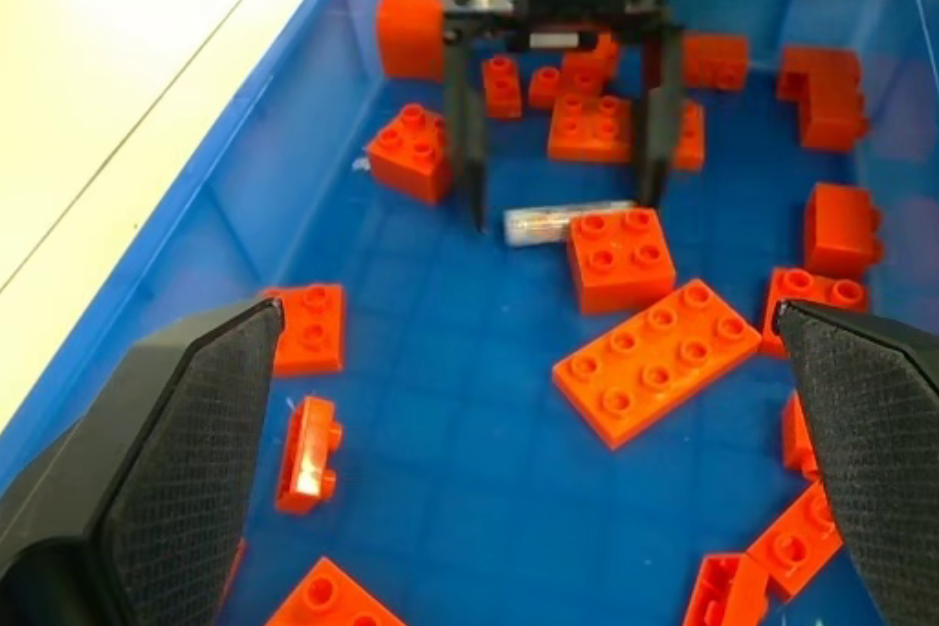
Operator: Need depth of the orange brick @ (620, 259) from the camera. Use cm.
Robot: Somewhere near 23.6 centimeters.
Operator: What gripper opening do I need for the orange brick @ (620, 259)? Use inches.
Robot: Around 1.3 inches across.
